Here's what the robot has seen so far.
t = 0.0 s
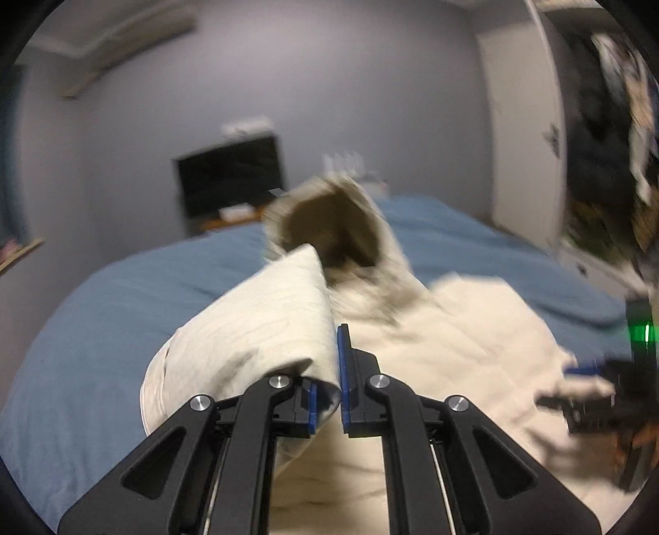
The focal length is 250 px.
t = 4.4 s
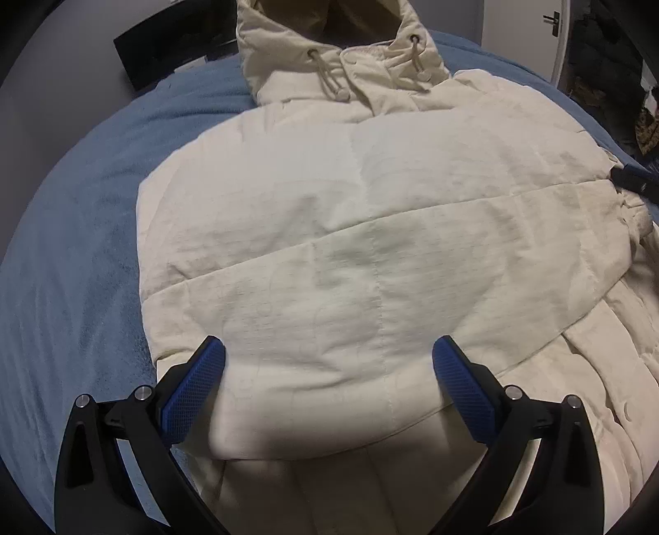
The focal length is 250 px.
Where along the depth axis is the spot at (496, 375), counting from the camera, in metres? 0.09 metres
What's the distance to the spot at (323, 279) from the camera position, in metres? 0.11 metres
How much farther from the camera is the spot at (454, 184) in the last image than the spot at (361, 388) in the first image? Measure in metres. 0.04 metres
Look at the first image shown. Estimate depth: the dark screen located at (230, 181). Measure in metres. 1.53 metres
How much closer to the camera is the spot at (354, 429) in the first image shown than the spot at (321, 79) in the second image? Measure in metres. 0.14 metres
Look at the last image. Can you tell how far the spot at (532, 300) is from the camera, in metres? 0.10 metres
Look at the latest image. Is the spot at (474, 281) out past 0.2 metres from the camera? No
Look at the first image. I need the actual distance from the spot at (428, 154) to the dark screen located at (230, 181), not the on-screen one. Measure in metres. 1.55 metres
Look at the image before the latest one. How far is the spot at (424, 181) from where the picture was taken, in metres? 1.92 metres
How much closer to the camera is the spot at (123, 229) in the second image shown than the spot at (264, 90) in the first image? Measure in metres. 1.24 metres
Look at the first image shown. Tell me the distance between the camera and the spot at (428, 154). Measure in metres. 1.84 metres
